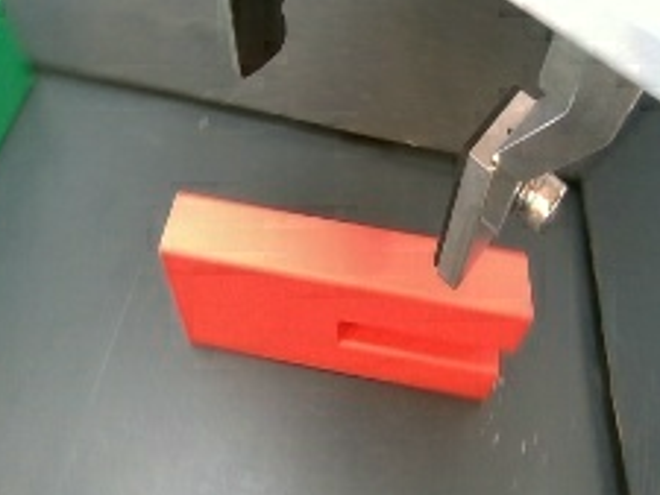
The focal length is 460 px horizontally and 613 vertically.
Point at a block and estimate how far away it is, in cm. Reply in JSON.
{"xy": [341, 297], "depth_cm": 18.7}
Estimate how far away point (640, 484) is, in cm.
19.7
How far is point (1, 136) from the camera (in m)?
0.29
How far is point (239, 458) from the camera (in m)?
0.21
